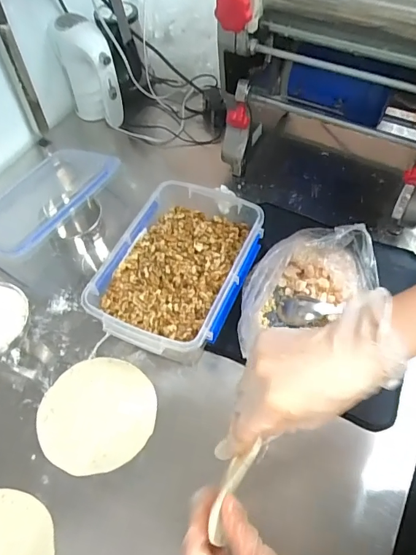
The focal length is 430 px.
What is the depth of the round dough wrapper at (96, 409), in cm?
55.1
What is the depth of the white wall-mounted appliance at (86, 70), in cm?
81.8
